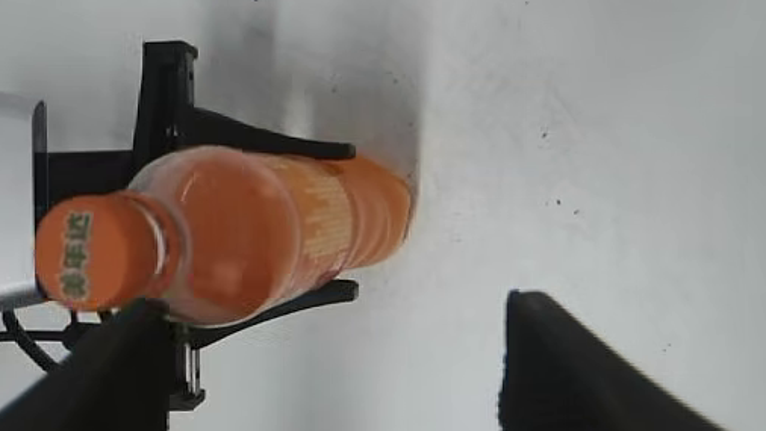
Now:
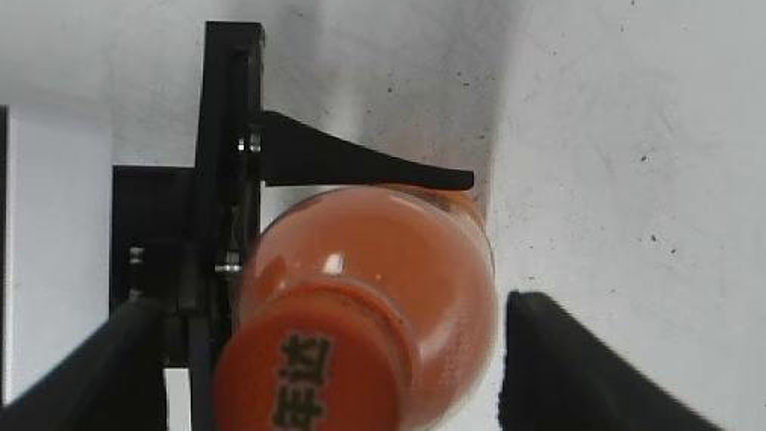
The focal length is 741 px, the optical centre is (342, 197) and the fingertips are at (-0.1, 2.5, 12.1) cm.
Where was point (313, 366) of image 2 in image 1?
[81, 230]
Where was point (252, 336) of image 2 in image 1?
[53, 217]
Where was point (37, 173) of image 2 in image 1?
out of view
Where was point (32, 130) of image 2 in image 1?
out of view
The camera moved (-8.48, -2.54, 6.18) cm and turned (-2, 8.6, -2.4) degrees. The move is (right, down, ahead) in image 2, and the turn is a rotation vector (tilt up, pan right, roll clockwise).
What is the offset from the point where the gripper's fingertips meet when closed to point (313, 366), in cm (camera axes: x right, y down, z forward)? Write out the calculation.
Match in image 1: (81, 230)
Lens distortion: small
Without the rotation = (81, 230) rotated by (2, -8.6, 2.4) degrees = (-52, 191)
Shift in x = -52 - 313 = -365 px
Pixels from centre = -52 - 342 = -394 px
Depth = (focal length * move right - pixels from centre * move ahead) / shift = (741 * (-8.48) - (-394) * 6.18) / (-365) = (-6283.68 - (-2434.92)) / (-365) = -3848.76 / (-365) = 10.5 cm
Right of the camera = (x - centre x) * depth / focal length = (313 - 342) * 10.5 / 741 = -0.4 cm
Down from the camera = (y - centre y) * depth / focal length = (366 - 197) * 10.5 / 741 = 2.4 cm
Offset = (right, down, depth) - fingertips = (-0.4, 2.4, 10.5) - (-0.1, 2.5, 12.1) = (-0.3, -0.1, -1.6) cm
Between the fingers? yes
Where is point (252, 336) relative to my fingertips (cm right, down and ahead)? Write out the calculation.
Match in image 1: (53, 217)
Lens distortion: small
Without the rotation = (53, 217) rotated by (2, -8.6, 2.4) degrees = (-84, 176)
Shift in x = -84 - 252 = -336 px
Pixels from centre = -84 - 342 = -426 px
Depth = (focal length * move right - pixels from centre * move ahead) / shift = (741 * (-8.48) - (-426) * 6.18) / (-336) = (-6283.68 - (-2632.68)) / (-336) = -3651 / (-336) = 10.9 cm
Right of the camera = (x - centre x) * depth / focal length = (252 - 342) * 10.9 / 741 = -1.3 cm
Down from the camera = (y - centre y) * depth / focal length = (336 - 197) * 10.9 / 741 = 2.0 cm
Offset = (right, down, depth) - fingertips = (-1.3, 2.0, 10.9) - (-0.1, 2.5, 12.1) = (-1.2, -0.5, -1.2) cm
Between the fingers? yes
